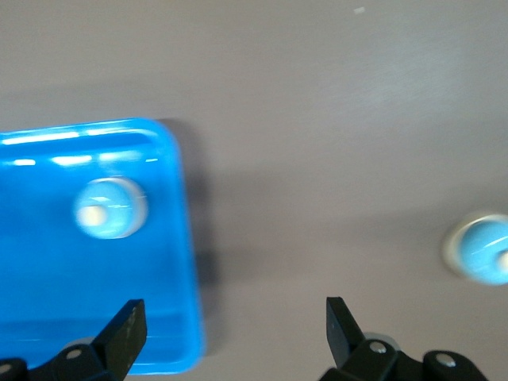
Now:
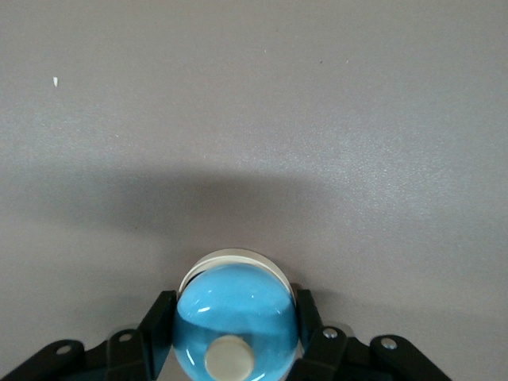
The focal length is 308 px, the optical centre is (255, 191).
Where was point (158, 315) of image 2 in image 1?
on the gripper
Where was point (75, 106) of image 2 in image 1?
[380, 22]
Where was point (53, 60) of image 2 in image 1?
out of view
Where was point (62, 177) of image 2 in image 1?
[382, 66]
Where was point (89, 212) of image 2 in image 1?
[404, 81]
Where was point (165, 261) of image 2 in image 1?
[457, 93]
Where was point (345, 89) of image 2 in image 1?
out of view
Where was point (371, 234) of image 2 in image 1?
out of view
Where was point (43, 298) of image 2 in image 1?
[388, 139]
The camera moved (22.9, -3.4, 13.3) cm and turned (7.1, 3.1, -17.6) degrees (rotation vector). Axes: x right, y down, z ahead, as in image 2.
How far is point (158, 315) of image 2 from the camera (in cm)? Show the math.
In image 1: it moves with the camera, so can't triangulate
Depth ~ 13.0 cm
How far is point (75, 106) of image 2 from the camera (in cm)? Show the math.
In image 1: (380, 22)
Lens distortion: small
Corrected for the turn = (380, 22) rotated by (-7.1, -3.1, 17.6) degrees = (392, 110)
Shift in x = 392 - 75 = 317 px
Pixels from centre = 392 - 255 = 137 px
Depth = (focal length * move right - pixels from centre * move ahead) / shift = (308 * 22.9 - 137 * 13.3) / 317 = (7053.2 - 1822.1) / 317 = 5231.1 / 317 = 16.5 cm
